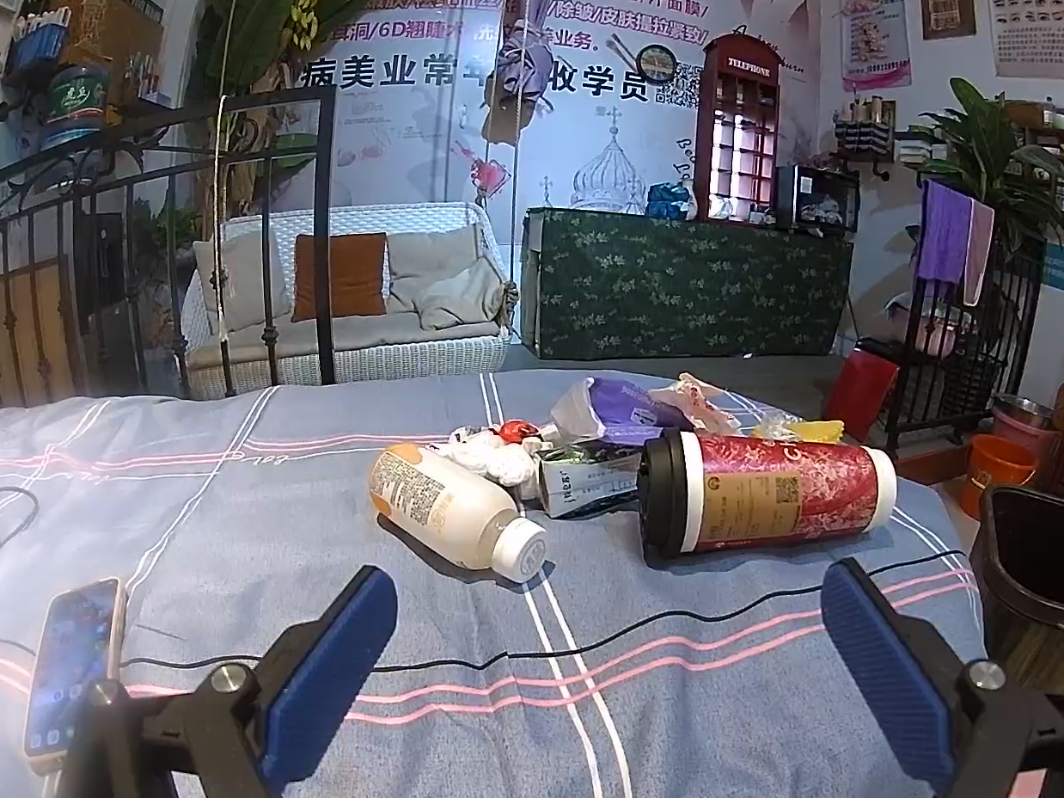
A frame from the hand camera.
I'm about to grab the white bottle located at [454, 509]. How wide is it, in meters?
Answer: I'd say 0.059 m.
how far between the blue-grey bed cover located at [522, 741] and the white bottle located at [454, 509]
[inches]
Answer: My estimate is 6.3 in.
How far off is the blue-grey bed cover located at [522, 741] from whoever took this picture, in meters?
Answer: Approximately 0.196 m.
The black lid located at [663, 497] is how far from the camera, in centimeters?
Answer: 32.0 cm.
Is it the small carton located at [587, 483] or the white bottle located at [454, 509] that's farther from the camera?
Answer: That's the small carton.
